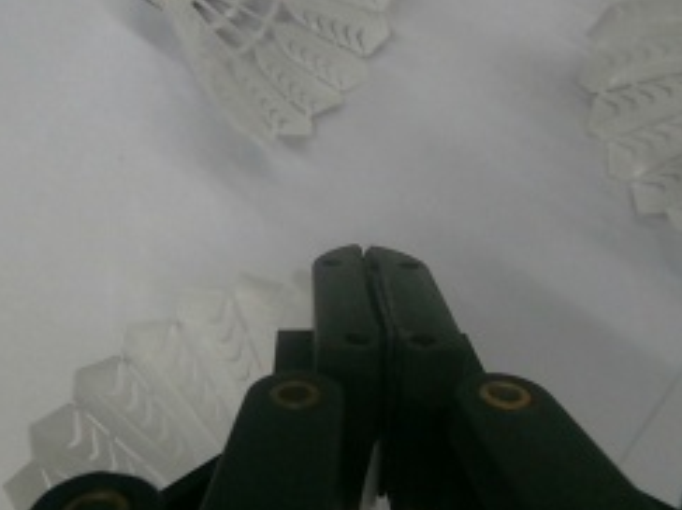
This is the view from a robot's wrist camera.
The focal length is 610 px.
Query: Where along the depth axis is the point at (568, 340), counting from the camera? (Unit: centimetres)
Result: About 14.9 centimetres.
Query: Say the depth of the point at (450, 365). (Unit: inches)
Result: It's roughly 3.2 inches from the lens.
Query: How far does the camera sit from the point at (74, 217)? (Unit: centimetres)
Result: Roughly 17.7 centimetres from the viewpoint.
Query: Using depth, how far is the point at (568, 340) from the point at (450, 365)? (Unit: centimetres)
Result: They're about 8.0 centimetres apart.
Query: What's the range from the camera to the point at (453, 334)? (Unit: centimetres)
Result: Maybe 8.5 centimetres.
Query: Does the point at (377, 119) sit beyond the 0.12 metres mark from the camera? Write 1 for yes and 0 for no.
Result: 1
